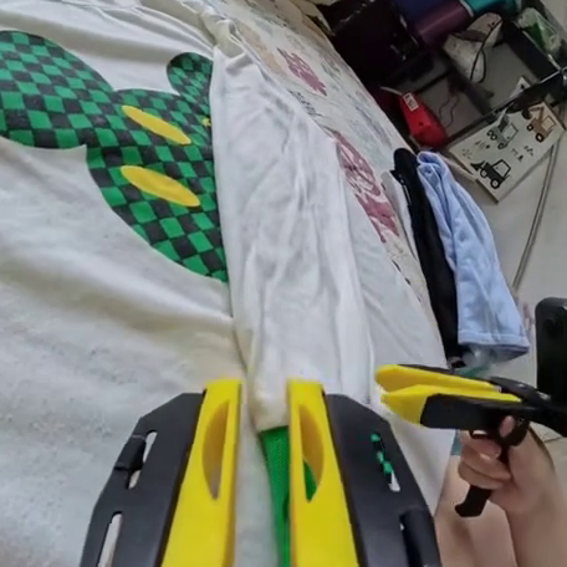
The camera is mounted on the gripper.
Operator: How much distance separates the camera from point column 541, row 168?
[A] 98.4 cm [B] 141.4 cm [C] 292.0 cm [D] 203.2 cm
Robot: D
Operator: If you measured from the camera, would point column 493, row 480 or point column 284, row 116 be closer?
[A] point column 493, row 480 [B] point column 284, row 116
Robot: A
Operator: I need to know which of point column 304, row 205 and point column 343, row 127 is farther from the camera.
[A] point column 304, row 205 [B] point column 343, row 127
Robot: B
Operator: What's the distance to point column 274, row 223 from the camera position?
[A] 17.7 cm [B] 31.6 cm [C] 56.4 cm [D] 100.7 cm
Robot: B
Operator: What distance is there between point column 541, row 168 and point column 304, row 205?
[A] 845.8 cm [B] 252.5 cm [C] 462.1 cm
Robot: B
Operator: What is the depth value of point column 471, row 318?
[A] 92.7 cm [B] 62.4 cm [C] 42.0 cm
Robot: B
